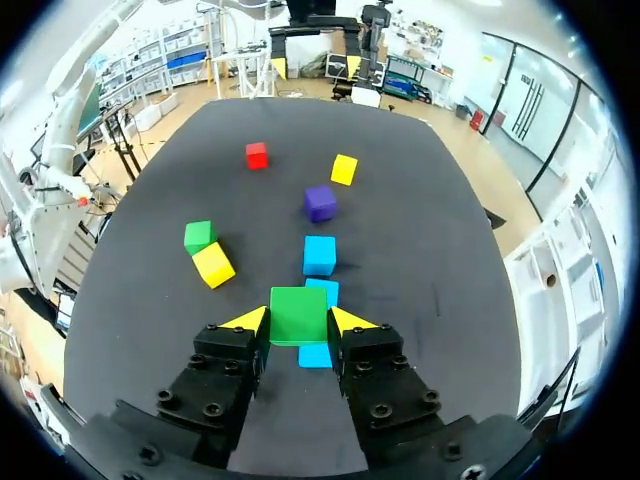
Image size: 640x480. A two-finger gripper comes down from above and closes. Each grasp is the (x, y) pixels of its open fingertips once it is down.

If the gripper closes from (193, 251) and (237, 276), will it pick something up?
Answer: No

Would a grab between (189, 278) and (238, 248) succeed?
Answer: Yes

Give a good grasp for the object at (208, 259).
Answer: [[197, 281], [237, 257]]

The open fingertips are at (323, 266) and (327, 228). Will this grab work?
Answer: No

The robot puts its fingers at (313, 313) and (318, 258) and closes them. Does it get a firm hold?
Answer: No

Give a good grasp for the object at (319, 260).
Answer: [[294, 259], [341, 260]]

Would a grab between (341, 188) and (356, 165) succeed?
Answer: Yes

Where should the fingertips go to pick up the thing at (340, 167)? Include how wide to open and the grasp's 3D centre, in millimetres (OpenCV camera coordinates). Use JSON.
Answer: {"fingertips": [[326, 169], [359, 178]], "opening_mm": 51, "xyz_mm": [56, -89, 307]}

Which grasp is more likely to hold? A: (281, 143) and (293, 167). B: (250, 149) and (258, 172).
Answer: B

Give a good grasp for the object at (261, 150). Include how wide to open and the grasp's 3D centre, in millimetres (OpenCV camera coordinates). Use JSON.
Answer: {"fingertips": [[241, 161], [273, 158]], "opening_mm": 52, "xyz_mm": [-77, -116, 317]}

